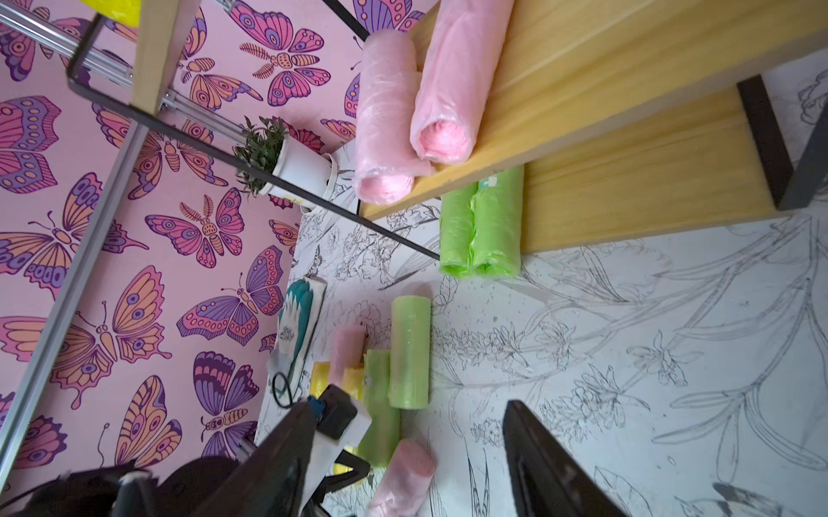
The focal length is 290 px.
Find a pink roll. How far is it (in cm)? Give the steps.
Location: (470, 27)
Opposite edges: (424, 67), (490, 85)
Apparent size = sqrt((490 - 424)^2 + (85 - 67)^2) = 68 px
Real size ≈ 4.4 cm
Depth = focal length * real size / apparent size = 290 * 4.4 / 68 = 18.8 cm
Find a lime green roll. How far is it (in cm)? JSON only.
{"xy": [381, 440], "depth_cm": 37.2}
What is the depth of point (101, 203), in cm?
59.0
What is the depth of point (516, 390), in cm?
30.7
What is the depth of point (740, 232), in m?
0.224
